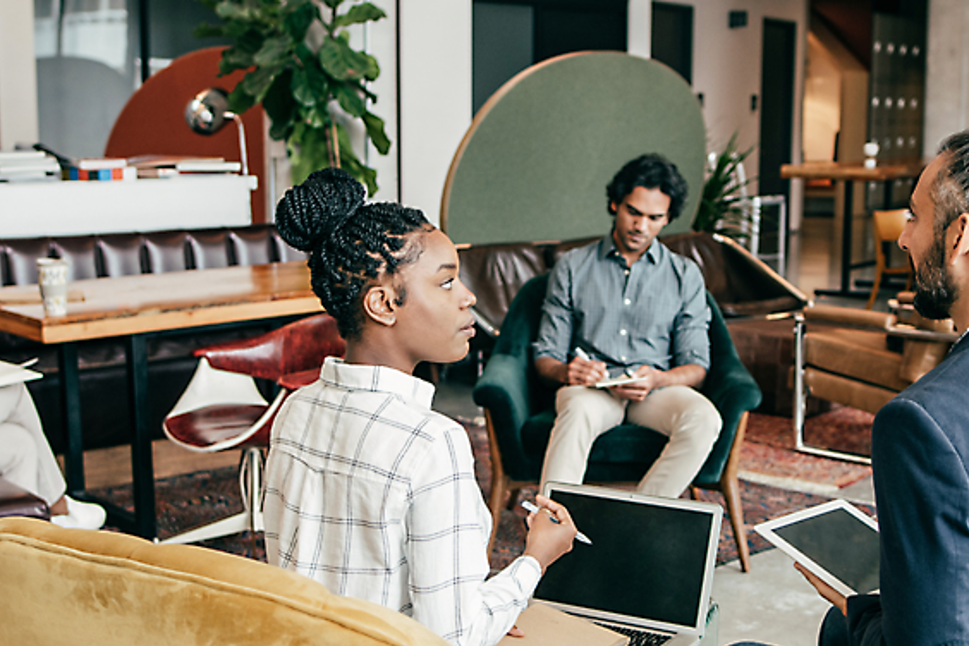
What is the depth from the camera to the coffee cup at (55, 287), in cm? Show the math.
Edges: (52, 257), (56, 317)
Actual size across the view ≈ 16.0 cm
Size in the image = √((56 - 52)² + (317 - 257)²) = 60 px
Focal length ≈ 1220 px
Distance = focal length × actual size / size in the image = 1220 × 16.0 / 60 = 325.3 cm
